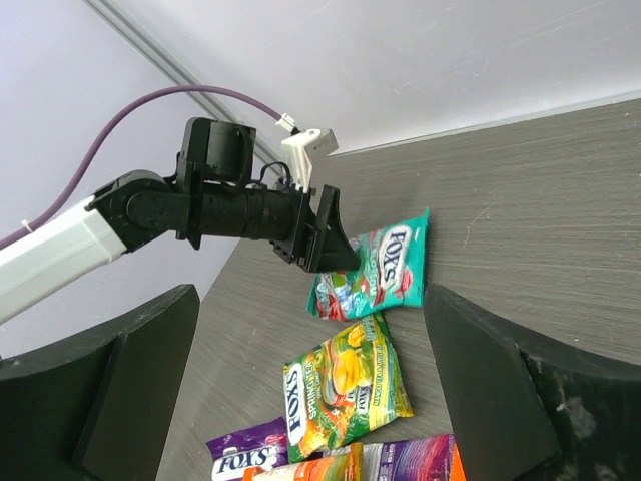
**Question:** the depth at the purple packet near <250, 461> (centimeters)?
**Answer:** approximately 43.5 cm

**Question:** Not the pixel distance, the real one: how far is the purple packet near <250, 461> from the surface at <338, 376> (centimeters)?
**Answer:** approximately 14.2 cm

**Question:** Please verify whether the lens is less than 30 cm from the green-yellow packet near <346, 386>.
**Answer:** no

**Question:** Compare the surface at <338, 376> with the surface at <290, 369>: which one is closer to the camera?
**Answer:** the surface at <338, 376>

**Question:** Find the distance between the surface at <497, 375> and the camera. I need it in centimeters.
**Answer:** approximately 9.0 cm

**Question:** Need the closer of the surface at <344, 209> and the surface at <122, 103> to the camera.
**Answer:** the surface at <344, 209>

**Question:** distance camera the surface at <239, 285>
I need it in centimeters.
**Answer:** approximately 74.6 cm

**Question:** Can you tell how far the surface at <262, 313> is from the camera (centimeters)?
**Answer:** approximately 64.0 cm

